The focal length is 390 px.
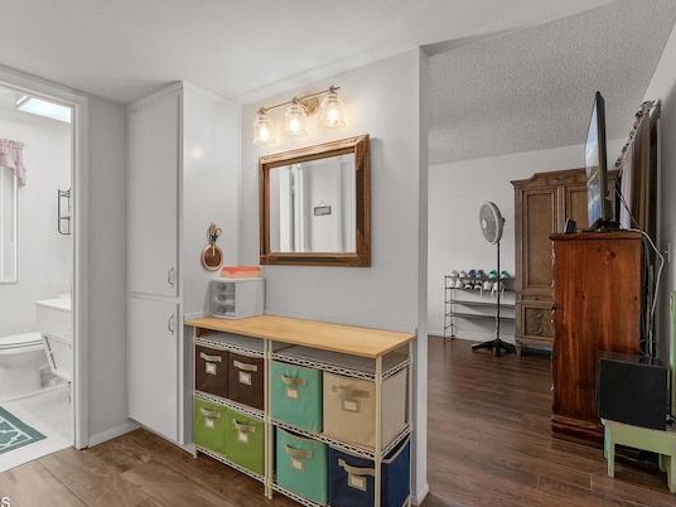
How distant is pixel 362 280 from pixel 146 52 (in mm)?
1686

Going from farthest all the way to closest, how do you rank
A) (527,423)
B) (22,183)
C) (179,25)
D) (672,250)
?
(22,183) > (527,423) > (672,250) > (179,25)

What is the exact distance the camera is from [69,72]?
223 centimetres

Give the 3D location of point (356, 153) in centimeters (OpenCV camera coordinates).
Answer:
(10, -56, 218)

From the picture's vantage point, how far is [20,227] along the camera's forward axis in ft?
11.4

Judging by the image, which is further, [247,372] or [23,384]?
[23,384]

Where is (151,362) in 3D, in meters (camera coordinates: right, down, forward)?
(-1.25, 0.73, 2.56)

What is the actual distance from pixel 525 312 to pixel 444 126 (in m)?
2.35

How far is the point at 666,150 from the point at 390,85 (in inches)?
69.1

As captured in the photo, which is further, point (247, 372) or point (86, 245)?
point (86, 245)

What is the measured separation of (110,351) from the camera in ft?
8.68

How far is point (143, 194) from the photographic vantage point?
2638mm

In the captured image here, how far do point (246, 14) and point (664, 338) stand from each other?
122 inches

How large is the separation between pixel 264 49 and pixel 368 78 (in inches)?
22.9

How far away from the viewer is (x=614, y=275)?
249cm

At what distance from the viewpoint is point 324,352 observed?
201 centimetres

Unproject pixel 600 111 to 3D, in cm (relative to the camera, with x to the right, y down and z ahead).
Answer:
(157, -85, 239)

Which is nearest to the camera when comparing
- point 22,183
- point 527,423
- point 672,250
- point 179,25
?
point 179,25

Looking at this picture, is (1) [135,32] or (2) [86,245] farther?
(2) [86,245]

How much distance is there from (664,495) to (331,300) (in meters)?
1.98

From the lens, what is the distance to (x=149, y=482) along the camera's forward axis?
207 cm

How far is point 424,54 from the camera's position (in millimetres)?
2048

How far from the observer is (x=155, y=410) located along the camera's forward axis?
2.54 meters
